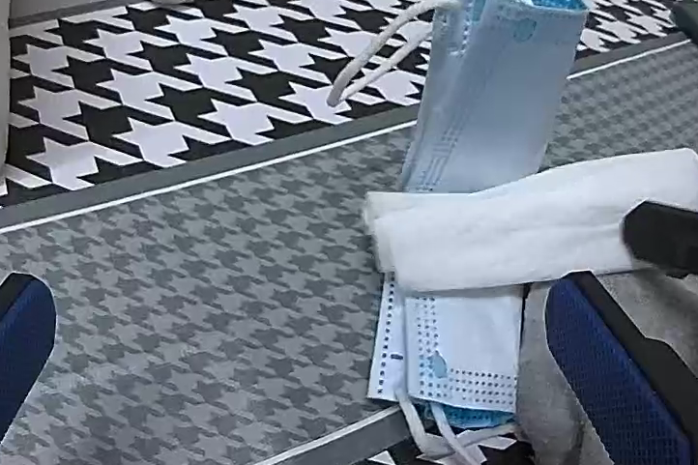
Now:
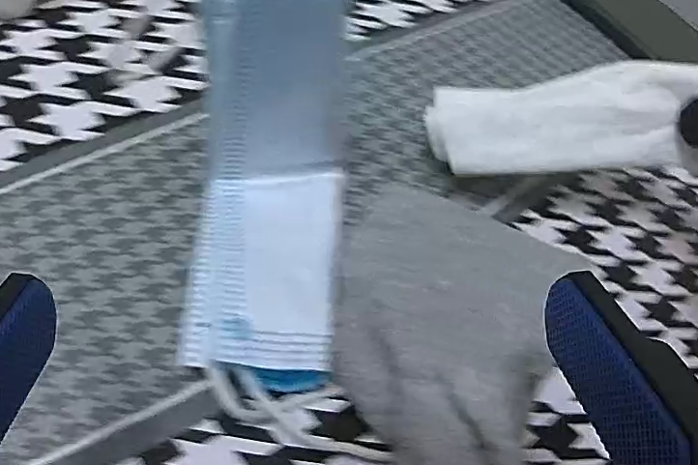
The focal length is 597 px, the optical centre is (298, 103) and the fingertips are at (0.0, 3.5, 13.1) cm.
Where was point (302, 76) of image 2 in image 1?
[521, 121]
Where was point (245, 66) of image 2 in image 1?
[467, 101]
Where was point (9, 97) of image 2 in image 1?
[170, 87]
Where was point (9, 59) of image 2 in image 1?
[168, 46]
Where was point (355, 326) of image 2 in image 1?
[533, 367]
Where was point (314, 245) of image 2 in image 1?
[506, 285]
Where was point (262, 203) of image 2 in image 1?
[459, 239]
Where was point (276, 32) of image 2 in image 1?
[508, 73]
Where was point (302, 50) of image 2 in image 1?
[527, 95]
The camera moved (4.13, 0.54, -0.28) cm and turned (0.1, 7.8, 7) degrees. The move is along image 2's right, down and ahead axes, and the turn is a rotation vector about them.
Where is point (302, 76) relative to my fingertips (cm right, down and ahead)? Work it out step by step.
Same point in image 1: (521, 121)
Lens distortion: too large to triangulate
Estimated depth ≈ 18.4 cm
Right of the camera = (x − centre x) × depth ÷ focal length = (302 − 298) × 18.4 ÷ 597 = 0.1 cm
Down from the camera = (y − centre y) × depth ÷ focal length = (76 − 103) × 18.4 ÷ 597 = -0.8 cm
Offset = (right, down, depth) − fingertips = (0.1, -0.8, 18.4) − (0.0, 3.5, 13.1) = (0.1, -4.3, 5.3) cm
Between the fingers? no
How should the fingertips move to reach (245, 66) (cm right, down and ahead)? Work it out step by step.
Same point in image 1: (467, 101)
Lens distortion: small
Without the rotation = (467, 101) rotated by (-0.1, -7.8, -7) degrees = (381, 87)
Shift in x = 381 − 245 = 136 px
Pixels from centre = 381 − 298 = 83 px
Depth = (focal length × move right − pixels from centre × move ahead) ÷ shift = (597 × 4.13 − 83 × (-0.28)) ÷ 136 = (2465.61 − (-23.24)) ÷ 136 = 2488.85 ÷ 136 = 18.3 cm
Right of the camera = (x − centre x) × depth ÷ focal length = (245 − 298) × 18.3 ÷ 597 = -1.6 cm
Down from the camera = (y − centre y) × depth ÷ focal length = (66 − 103) × 18.3 ÷ 597 = -1.1 cm
Offset = (right, down, depth) − fingertips = (-1.6, -1.1, 18.3) − (0.0, 3.5, 13.1) = (-1.6, -4.6, 5.2) cm
Between the fingers? no
